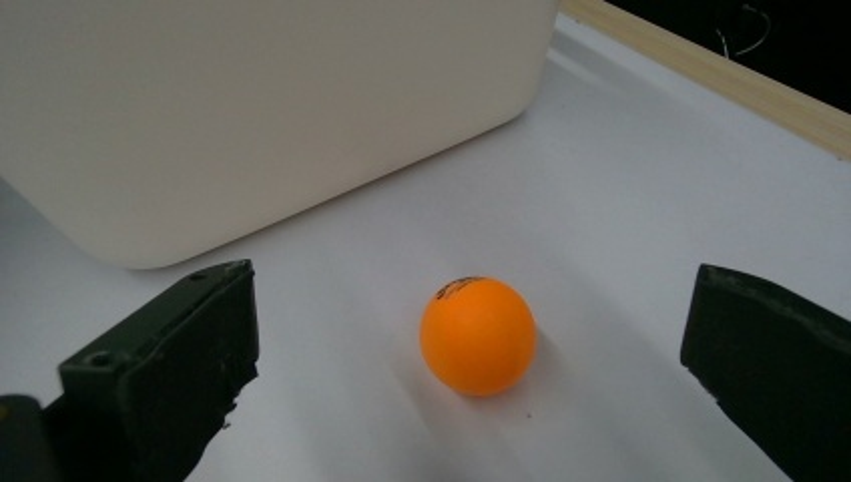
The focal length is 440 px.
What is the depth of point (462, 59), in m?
0.194
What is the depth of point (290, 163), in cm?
18.1
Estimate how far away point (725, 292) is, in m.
0.075
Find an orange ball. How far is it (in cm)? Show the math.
Position in the image: (476, 328)
Endpoints: (477, 278), (477, 394)
Size in pixels = 394 - 278 = 116 px
Physical size: about 3.8 cm
Depth = focal length * physical size / size in pixels = 440 * 3.8 / 116 = 14.4 cm
